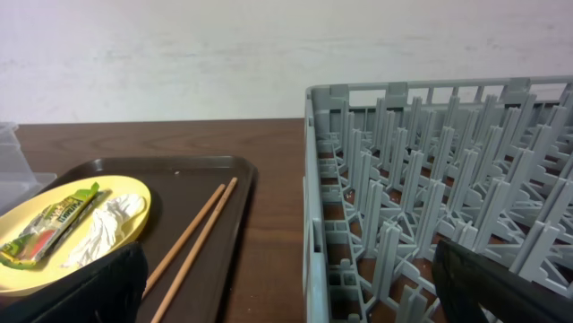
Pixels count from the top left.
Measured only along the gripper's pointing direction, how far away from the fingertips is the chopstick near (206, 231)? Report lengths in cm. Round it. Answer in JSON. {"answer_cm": 19}
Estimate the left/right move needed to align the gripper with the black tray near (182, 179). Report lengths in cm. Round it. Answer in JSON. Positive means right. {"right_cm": -15}
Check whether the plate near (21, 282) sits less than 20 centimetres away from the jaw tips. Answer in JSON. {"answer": false}
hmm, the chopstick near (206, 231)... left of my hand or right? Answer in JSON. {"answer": "left"}
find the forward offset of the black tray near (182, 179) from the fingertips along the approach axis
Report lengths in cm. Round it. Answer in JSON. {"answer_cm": 31}
